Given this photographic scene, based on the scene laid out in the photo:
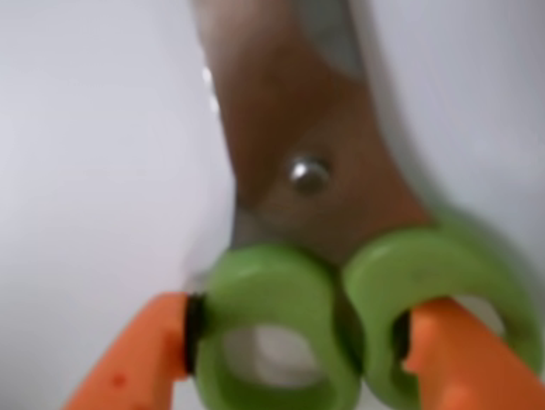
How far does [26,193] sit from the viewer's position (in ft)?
0.218

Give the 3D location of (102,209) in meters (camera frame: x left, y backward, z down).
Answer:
(0.025, -0.069, 0.001)

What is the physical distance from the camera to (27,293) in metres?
0.074

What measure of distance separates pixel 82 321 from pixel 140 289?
0.012 metres

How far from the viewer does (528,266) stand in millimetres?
80

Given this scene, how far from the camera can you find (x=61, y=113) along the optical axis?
0.062 m

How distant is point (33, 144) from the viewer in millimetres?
63

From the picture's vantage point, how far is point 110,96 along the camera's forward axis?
0.203ft

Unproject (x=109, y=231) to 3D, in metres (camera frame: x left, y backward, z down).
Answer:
(0.025, -0.071, 0.004)

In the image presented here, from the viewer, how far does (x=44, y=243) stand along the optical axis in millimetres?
70

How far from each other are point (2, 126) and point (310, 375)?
0.215 feet

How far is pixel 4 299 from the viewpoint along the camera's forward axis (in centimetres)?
7.4

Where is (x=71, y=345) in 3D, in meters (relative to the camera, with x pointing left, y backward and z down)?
(0.034, -0.081, 0.024)

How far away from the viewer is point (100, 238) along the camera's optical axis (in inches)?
2.82

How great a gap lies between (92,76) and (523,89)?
2.30 inches

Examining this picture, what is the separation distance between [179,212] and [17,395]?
0.052 metres

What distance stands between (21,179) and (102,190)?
0.035 ft
